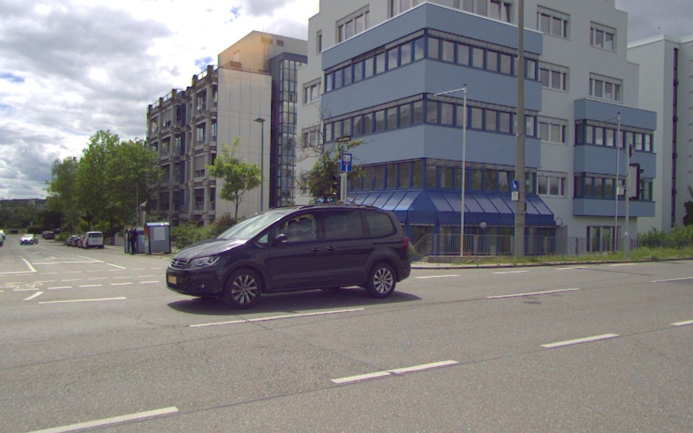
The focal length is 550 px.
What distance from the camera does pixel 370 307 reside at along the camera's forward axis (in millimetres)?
9021

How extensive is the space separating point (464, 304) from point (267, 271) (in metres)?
3.44

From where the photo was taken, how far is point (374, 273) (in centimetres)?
1054

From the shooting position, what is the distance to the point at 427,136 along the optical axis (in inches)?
1284

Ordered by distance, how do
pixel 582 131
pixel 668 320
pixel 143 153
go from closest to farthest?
pixel 668 320 → pixel 582 131 → pixel 143 153

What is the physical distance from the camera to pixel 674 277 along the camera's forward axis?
14425 millimetres

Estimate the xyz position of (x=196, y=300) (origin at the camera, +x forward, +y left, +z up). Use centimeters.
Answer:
(924, 260, -139)

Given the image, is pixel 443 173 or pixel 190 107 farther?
pixel 190 107

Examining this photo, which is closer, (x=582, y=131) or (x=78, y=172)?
(x=582, y=131)

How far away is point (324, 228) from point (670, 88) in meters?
59.8

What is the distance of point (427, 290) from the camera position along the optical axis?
11.2 m

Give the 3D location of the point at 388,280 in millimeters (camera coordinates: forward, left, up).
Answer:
(10748, -791, -1184)

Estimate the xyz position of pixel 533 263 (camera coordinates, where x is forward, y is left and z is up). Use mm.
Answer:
(18279, -5939, -1450)

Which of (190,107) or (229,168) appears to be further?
(190,107)

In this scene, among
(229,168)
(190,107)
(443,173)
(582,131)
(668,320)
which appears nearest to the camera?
(668,320)

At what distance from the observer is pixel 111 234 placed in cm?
6586

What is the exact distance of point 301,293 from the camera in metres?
10.4

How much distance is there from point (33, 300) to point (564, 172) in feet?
127

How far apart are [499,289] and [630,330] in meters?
4.20

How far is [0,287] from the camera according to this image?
11204 millimetres

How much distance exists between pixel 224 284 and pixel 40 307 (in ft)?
9.76

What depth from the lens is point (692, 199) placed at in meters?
56.7

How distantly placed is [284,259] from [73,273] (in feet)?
27.4
